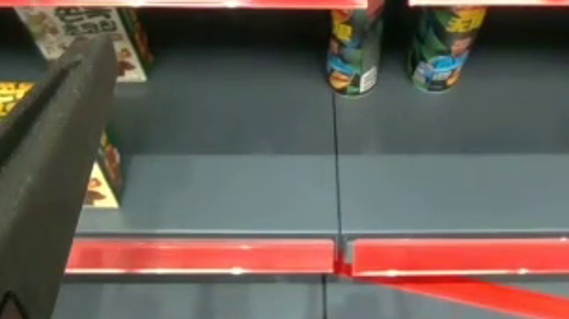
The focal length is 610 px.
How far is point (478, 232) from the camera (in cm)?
59.9
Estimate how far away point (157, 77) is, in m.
0.706
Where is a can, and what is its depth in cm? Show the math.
Position in the image: (446, 28)
Endpoints: (414, 36), (467, 53)
Size in the image = √((467 − 414)² + (53 − 36)²) = 56 px
Physical size ≈ 5.9 cm
Distance from the camera = focal length × physical size ÷ size in the image = 610 × 5.9 ÷ 56 = 64.3 cm
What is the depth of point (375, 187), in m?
0.624
